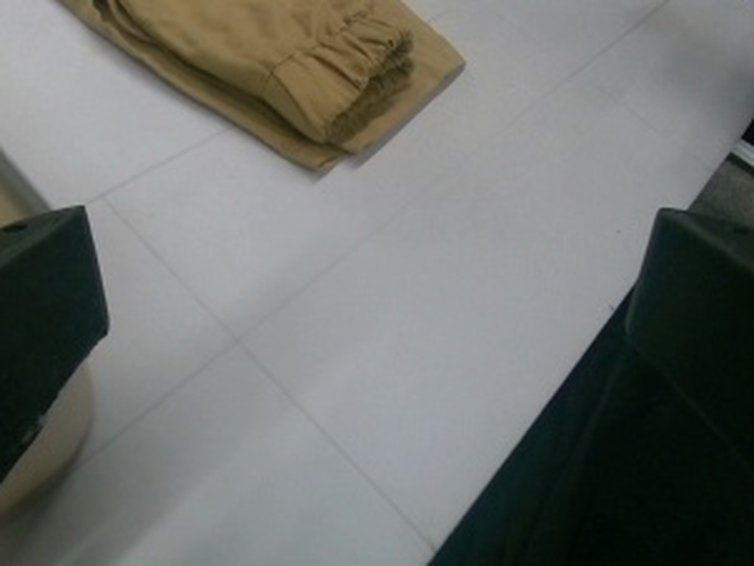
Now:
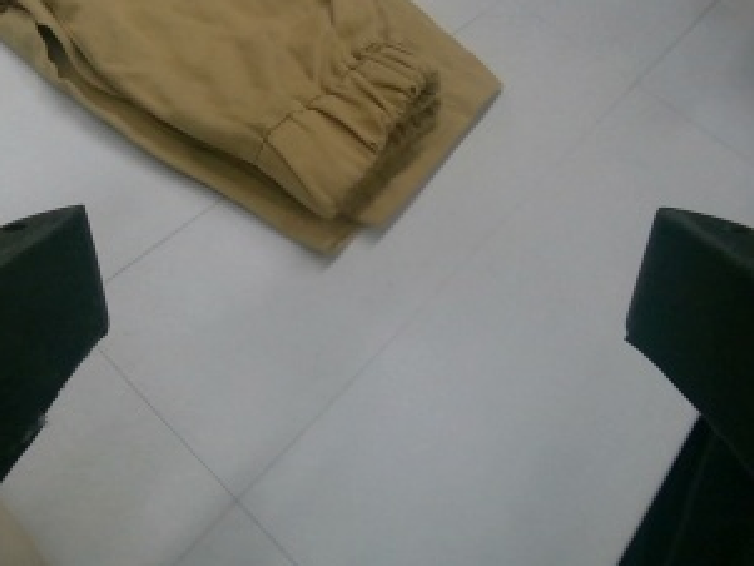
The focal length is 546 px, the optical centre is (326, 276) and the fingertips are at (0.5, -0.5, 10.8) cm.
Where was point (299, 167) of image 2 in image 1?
[297, 94]
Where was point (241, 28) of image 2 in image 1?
out of view
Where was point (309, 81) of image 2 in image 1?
[307, 37]
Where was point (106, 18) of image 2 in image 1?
out of view
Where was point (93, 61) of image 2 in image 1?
[131, 10]
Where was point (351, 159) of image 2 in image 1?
[340, 92]
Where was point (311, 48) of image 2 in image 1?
[310, 14]
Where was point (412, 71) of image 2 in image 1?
[390, 29]
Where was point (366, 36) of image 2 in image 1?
[355, 7]
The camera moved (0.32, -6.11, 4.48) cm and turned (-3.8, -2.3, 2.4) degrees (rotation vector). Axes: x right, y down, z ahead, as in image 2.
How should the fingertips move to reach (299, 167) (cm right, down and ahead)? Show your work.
Match in image 1: (297, 94)
Lens distortion: small
Corrected for the turn = (297, 94) rotated by (3.8, 2.3, -2.4) degrees = (310, 54)
Parallax in y = 54 - 167 = -113 px
Pixels from centre = 54 - 276 = -222 px
Depth = (focal length * move down - pixels from centre * move ahead) / parallax = (546 * (-6.11) - (-222) * 4.48) / (-113) = (-3336.06 - (-994.56)) / (-113) = -2341.5 / (-113) = 20.7 cm
Right of the camera = (x - centre x) * depth / focal length = (299 - 326) * 20.7 / 546 = -1.0 cm
Down from the camera = (y - centre y) * depth / focal length = (167 - 276) * 20.7 / 546 = -4.1 cm
Offset = (right, down, depth) - fingertips = (-1.0, -4.1, 20.7) - (0.5, -0.5, 10.8) = (-1.5, -3.6, 9.9) cm
Between the fingers? no
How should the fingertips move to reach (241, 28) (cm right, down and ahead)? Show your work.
Match in image 1: out of view, so can't triangulate
Depth by eye ~ 25.3 cm
Right of the camera = (x - centre x) * depth / focal length = (241 - 326) * 25.3 / 546 = -3.9 cm
Down from the camera = (y - centre y) * depth / focal length = (28 - 276) * 25.3 / 546 = -11.5 cm
Offset = (right, down, depth) - fingertips = (-3.9, -11.5, 25.3) - (0.5, -0.5, 10.8) = (-4.4, -11.0, 14.5) cm
Between the fingers? no
